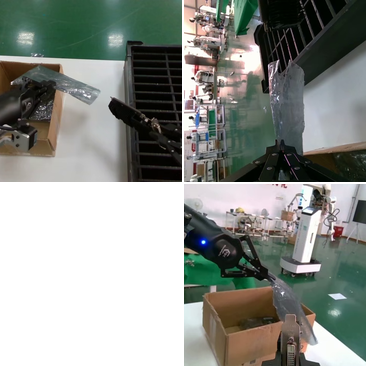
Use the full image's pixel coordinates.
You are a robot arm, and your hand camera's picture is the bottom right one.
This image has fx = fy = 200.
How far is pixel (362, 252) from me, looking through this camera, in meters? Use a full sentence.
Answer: Pixel (362, 252) sits 6.32 m from the camera.
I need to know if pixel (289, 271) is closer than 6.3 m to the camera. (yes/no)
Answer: Yes.
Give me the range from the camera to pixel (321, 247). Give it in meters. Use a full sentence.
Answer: Measured from the camera, pixel (321, 247) is 6.23 m away.
